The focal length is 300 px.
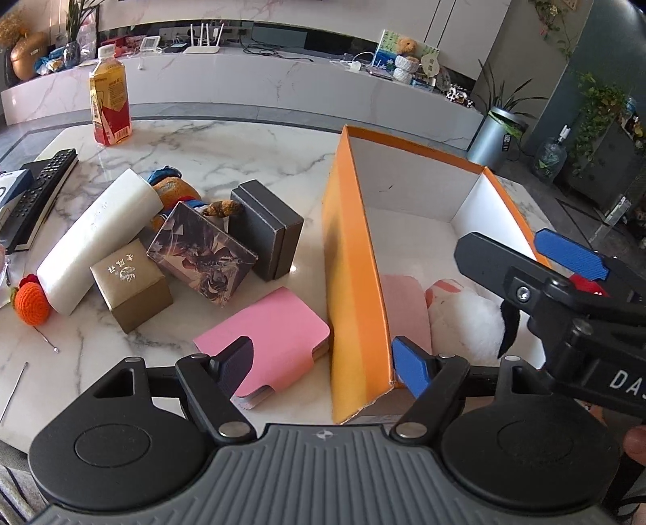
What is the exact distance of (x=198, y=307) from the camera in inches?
10.31

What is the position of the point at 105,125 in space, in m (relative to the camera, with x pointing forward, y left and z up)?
(0.353, 0.355, 0.236)

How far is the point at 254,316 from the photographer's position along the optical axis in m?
0.250

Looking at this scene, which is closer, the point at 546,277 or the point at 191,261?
the point at 546,277

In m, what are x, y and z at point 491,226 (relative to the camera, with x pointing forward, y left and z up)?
(0.349, -0.220, 0.058)

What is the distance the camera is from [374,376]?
15.2 centimetres

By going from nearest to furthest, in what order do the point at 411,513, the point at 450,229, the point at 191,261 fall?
the point at 411,513 < the point at 191,261 < the point at 450,229

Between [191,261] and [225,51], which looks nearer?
[191,261]

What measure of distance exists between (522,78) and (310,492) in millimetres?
2541

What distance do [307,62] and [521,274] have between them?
1653mm

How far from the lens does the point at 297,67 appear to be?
51.81 inches

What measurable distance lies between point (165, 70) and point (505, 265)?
177.9 centimetres

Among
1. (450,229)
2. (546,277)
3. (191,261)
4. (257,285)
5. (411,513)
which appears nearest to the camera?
(411,513)

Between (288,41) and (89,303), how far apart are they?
6.000 feet

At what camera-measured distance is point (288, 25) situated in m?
1.321

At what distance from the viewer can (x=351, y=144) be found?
0.335 m

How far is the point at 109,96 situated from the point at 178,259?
1.142ft

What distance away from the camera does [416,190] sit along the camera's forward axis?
387 mm

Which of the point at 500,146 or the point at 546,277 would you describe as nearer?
the point at 546,277

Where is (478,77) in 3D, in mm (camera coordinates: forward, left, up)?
(1562, -1064, 1329)

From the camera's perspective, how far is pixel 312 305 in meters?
0.293

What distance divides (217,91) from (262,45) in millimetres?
426

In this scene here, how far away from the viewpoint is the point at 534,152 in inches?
79.57
